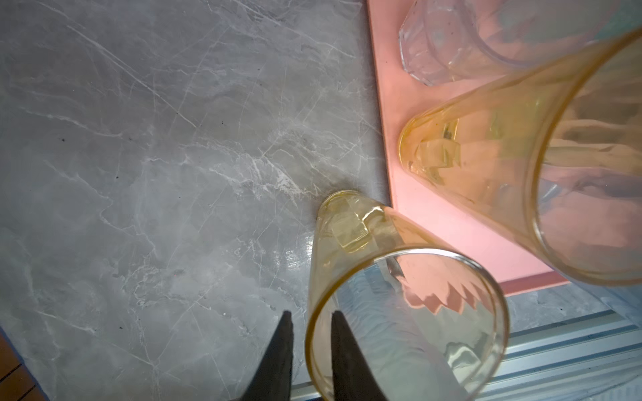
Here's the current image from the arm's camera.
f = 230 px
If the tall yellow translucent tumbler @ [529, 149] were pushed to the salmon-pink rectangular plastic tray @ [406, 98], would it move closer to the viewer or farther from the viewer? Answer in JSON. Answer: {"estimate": "farther"}
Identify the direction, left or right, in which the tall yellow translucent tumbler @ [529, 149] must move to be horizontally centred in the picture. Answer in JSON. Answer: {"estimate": "left"}
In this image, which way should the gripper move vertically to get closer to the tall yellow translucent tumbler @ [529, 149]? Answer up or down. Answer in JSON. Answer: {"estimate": "up"}
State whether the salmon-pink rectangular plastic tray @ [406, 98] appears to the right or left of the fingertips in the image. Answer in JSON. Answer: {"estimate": "right"}
